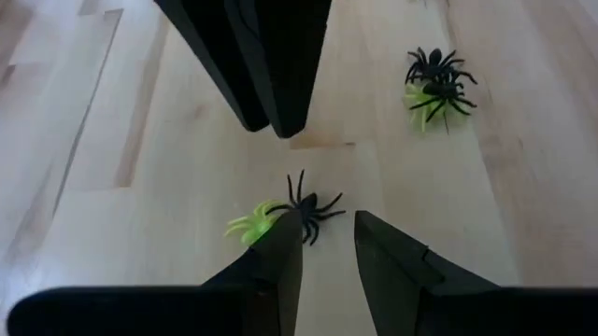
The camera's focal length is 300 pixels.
If a pointer landed on the black spider @ (x=433, y=68) when it was meant for the tiny yellow-green plastic spider @ (x=258, y=222), which direction would correct it, left or right?
a. right b. left
b.
Suppose the small yellow-green spider @ (x=416, y=96) stays put and the tiny yellow-green plastic spider @ (x=258, y=222) is blown away from it. Would the tiny yellow-green plastic spider @ (x=258, y=222) drift to the right in the photo?
a. yes b. no
b.
If you crop this photo a little at a time from the top edge, which of the black spider @ (x=433, y=68) or the tiny yellow-green plastic spider @ (x=258, y=222) gets cut off first?
a. the tiny yellow-green plastic spider b. the black spider
b.
